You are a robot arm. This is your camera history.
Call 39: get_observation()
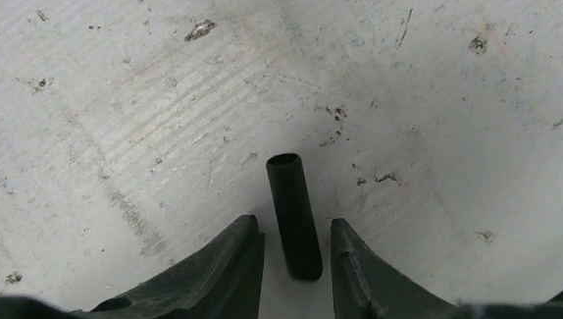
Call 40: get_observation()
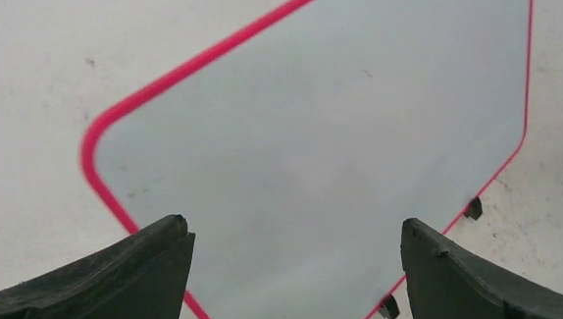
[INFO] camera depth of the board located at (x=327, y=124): 28.0 cm.
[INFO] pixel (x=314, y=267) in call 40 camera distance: 32.0 cm.
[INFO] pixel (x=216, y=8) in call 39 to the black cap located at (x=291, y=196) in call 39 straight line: 6.7 cm.
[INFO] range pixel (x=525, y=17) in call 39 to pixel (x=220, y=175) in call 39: 12.0 cm.
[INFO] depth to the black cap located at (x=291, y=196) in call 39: 14.1 cm.
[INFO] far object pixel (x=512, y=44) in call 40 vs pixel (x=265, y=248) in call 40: Pixel (x=512, y=44) in call 40.
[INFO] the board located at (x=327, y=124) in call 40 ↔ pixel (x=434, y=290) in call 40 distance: 18.5 cm.
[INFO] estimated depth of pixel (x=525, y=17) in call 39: 14.4 cm.
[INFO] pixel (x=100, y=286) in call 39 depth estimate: 15.4 cm.
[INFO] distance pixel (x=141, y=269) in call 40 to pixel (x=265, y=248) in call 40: 17.9 cm.
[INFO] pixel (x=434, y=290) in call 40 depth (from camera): 10.4 cm.
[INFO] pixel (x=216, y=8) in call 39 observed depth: 14.5 cm.
